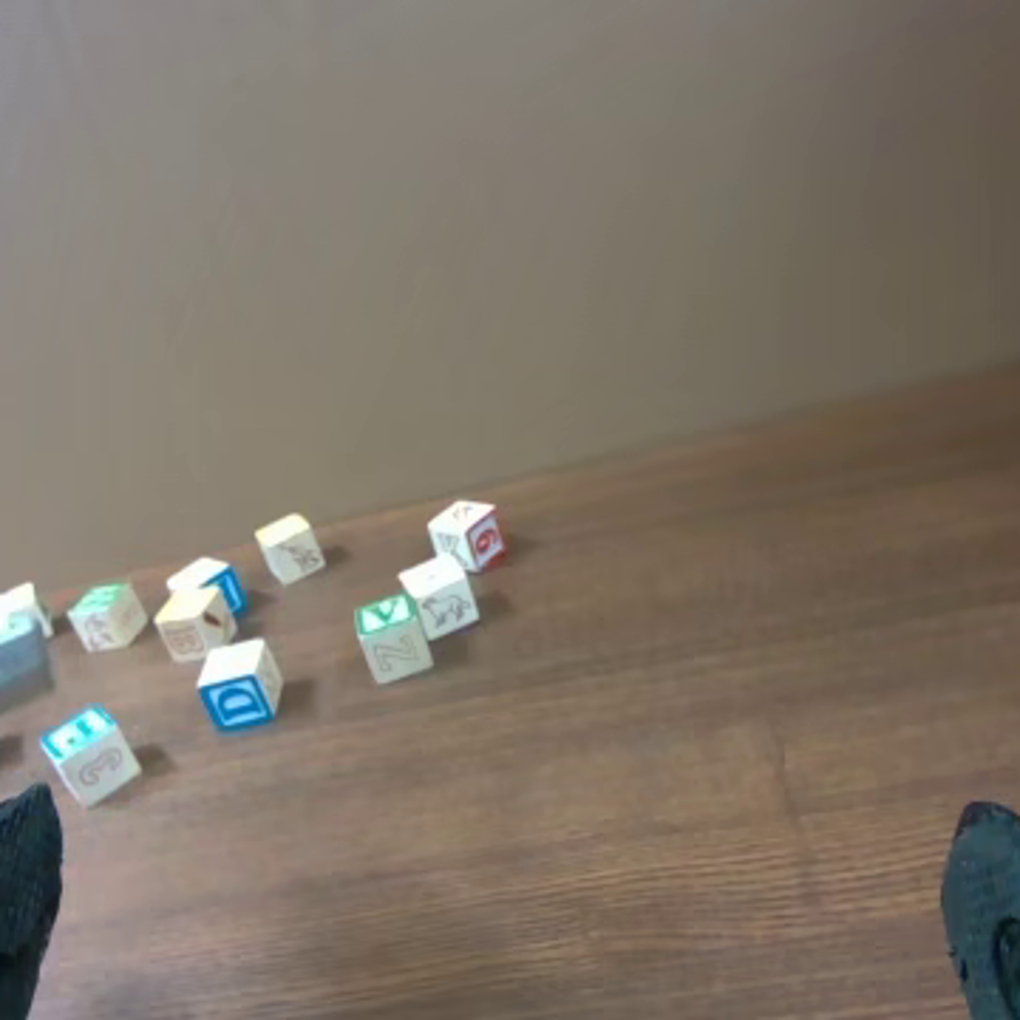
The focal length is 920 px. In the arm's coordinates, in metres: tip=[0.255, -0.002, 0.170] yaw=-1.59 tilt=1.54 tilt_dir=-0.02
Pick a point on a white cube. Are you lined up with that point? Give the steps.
White cube: pixel (89, 749)
Where the gripper would land if lowered vertically: below the picture
Error right in the picture ≈ -0.238 m
Error up in the picture ≈ 0.259 m
Picture right, in the arm's axes = (cos(yaw), sin(yaw)) = (cos(-1.59), sin(-1.59)) = (-0.019, -1.000)
Picture up, in the arm's axes = (-sin(yaw), cos(yaw)) = (1.000, -0.019)
Move = error right * picture right + error up * picture up = -0.238 * (-0.019, -1.000) + 0.259 * (1.000, -0.019) = (0.264, 0.233) m
New position = tip + move = (0.255, -0.002) + (0.264, 0.233) = (0.519, 0.231) m
Length of the move = sqrt(0.264^2 + 0.233^2) = 0.352 m
Lined up (within 0.02 m)? 0.352 >= 0.02, so no
